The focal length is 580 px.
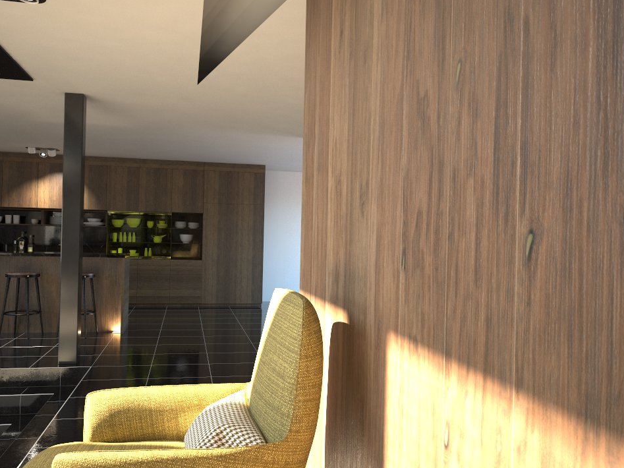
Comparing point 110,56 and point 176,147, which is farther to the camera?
point 176,147

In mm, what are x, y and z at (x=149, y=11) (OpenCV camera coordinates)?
(-1013, -1391, 3667)

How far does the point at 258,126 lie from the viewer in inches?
290

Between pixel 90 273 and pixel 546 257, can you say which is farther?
pixel 90 273

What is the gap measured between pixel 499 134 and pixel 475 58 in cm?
21

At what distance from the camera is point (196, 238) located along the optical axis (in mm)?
11650

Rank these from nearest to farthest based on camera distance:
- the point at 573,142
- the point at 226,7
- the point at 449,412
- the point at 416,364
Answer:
the point at 573,142
the point at 449,412
the point at 416,364
the point at 226,7

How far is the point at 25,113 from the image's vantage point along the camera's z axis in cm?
690

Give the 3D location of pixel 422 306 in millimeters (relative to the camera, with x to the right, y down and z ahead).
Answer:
(282, 185, 1494)

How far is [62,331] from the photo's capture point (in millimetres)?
5795

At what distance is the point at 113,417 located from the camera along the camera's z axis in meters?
2.25

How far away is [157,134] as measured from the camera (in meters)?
8.06

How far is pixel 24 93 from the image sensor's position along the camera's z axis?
19.3 feet

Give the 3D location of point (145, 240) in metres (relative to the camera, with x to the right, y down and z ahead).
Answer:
(-3.15, 0.12, 11.07)

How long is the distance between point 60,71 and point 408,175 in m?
4.41

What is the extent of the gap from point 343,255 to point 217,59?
3.99 meters

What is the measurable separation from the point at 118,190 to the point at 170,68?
6155 millimetres

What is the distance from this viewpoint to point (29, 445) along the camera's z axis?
13.3ft

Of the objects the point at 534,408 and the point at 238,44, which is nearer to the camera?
the point at 534,408

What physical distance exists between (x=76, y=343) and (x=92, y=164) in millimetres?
5457

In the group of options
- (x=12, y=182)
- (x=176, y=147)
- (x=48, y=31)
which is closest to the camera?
(x=48, y=31)

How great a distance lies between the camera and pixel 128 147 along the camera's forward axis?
9.33 metres

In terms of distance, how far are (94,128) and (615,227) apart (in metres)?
7.82
